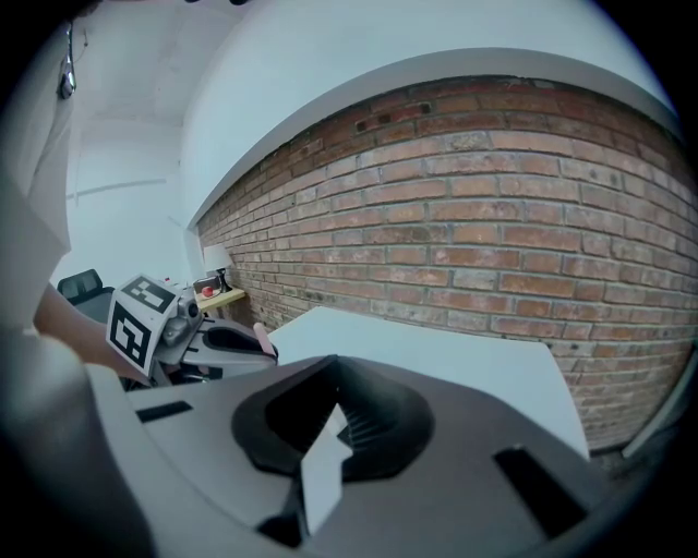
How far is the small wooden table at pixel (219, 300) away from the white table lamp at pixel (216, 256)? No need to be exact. 304 mm
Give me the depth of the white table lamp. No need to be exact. 949 mm
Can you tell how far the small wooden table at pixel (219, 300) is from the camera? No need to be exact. 897 mm
